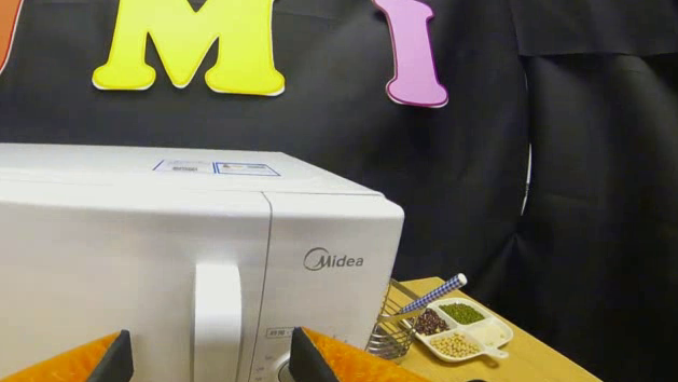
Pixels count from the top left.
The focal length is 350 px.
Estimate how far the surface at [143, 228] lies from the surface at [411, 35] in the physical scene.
696 millimeters
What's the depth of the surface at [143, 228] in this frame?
120 millimeters
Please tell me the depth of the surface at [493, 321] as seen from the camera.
425 millimeters
